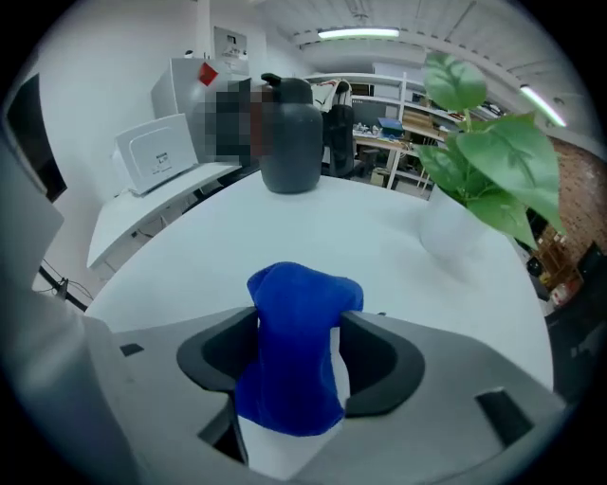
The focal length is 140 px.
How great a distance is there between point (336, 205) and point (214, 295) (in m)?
0.233

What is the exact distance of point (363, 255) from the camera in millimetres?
169

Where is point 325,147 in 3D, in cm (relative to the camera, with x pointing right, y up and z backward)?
(23.7, 88.2, -120.5)

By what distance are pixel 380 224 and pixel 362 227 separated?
0.036 m

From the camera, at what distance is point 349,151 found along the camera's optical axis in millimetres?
1103

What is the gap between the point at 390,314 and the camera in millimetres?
115

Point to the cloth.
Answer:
[296, 332]

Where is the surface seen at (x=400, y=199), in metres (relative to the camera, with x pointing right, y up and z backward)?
(0.223, 0.091, -0.274)

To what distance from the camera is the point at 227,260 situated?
0.170 m

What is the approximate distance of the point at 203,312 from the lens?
0.400ft

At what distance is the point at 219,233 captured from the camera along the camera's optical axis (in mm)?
210

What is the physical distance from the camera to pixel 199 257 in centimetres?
17.6

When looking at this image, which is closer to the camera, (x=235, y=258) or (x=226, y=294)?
(x=226, y=294)

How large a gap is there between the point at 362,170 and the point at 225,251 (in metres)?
1.499

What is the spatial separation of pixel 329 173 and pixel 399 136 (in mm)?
1349

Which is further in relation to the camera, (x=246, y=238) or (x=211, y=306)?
(x=246, y=238)

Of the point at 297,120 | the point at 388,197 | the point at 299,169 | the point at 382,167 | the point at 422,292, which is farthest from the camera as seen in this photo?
the point at 382,167

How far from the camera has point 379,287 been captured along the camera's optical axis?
0.447 ft
